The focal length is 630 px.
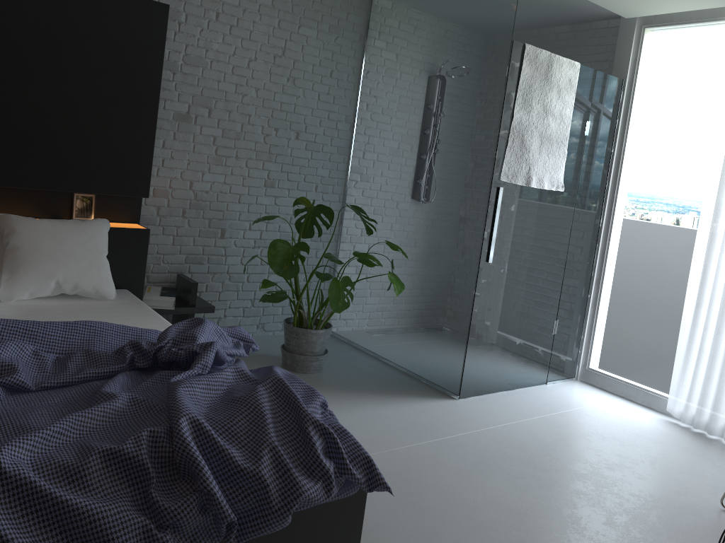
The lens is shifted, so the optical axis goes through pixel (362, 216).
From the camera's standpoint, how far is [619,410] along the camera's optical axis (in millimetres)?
3870

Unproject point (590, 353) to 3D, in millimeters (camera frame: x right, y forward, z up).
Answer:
(1587, 4348, -961)

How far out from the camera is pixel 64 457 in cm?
139

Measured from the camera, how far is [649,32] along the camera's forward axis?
13.8ft

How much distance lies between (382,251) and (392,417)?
131 cm

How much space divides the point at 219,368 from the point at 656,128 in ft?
10.9

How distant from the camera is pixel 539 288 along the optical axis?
4.00 metres

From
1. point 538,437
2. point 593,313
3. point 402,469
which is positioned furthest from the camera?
point 593,313

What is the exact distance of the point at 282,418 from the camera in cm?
169

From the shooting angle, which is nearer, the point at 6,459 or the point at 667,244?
the point at 6,459

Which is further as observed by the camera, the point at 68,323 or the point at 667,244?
the point at 667,244

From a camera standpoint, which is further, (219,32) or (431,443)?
(219,32)

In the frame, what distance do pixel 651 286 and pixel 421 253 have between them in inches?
60.0

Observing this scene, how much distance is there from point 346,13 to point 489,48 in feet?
4.23

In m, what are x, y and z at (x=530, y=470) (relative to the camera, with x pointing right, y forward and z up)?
(0.77, 2.87, -1.17)

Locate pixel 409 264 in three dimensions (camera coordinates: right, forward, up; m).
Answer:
(0.31, 4.09, -0.32)

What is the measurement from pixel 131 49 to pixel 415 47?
179 cm

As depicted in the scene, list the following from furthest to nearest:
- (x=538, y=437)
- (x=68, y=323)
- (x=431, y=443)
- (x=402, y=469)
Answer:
(x=538, y=437) > (x=431, y=443) > (x=402, y=469) > (x=68, y=323)

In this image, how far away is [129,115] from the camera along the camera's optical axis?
3.50 metres

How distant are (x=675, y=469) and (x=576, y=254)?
149cm

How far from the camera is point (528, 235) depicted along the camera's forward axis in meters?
3.85

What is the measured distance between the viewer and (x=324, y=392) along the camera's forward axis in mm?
3513

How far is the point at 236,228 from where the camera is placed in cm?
420
